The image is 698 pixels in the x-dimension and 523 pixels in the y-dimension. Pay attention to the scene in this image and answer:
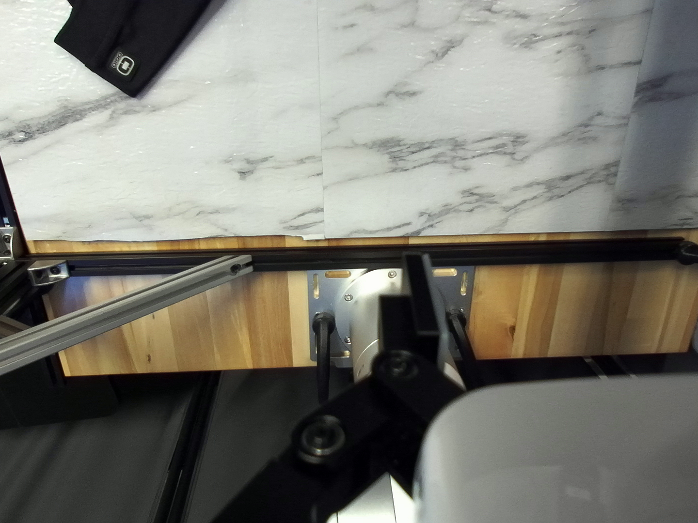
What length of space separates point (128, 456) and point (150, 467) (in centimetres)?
5.2

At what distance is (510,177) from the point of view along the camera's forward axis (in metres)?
0.524

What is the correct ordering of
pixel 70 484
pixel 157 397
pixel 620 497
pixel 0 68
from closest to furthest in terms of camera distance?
pixel 620 497, pixel 0 68, pixel 70 484, pixel 157 397

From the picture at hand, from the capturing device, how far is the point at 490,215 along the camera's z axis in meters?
0.540

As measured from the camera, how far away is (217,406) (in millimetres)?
1004

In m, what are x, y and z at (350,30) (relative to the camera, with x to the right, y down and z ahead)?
(0.001, -0.207, 0.459)

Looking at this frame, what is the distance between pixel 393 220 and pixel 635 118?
0.259 metres

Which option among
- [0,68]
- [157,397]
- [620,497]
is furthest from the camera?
[157,397]

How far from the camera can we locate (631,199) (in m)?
0.540

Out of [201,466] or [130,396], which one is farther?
[130,396]

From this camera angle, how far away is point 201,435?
3.094 ft

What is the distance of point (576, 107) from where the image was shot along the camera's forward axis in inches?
19.58

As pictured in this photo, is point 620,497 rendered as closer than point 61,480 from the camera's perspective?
Yes

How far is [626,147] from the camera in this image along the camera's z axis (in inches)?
20.32

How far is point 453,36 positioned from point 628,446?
0.462 metres

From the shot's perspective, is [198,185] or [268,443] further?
[268,443]

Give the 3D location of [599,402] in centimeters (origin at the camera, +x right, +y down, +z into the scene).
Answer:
(3.7, 2.1, 7.6)

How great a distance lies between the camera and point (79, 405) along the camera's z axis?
870 mm

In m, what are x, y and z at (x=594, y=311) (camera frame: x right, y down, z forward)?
(0.292, 0.060, 0.605)

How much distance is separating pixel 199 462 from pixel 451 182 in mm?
682

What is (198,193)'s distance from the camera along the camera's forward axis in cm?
51.5

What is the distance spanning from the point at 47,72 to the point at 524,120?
445 millimetres

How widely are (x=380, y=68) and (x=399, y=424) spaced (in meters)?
0.429
